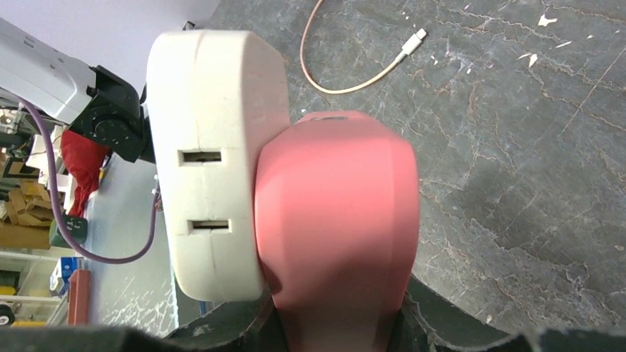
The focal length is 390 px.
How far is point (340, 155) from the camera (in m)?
0.071
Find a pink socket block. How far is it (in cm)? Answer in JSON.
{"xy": [338, 215], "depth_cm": 7.0}
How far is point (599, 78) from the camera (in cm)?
20.5
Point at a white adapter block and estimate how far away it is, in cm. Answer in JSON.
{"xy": [215, 70], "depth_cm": 6.6}
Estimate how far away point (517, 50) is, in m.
0.241
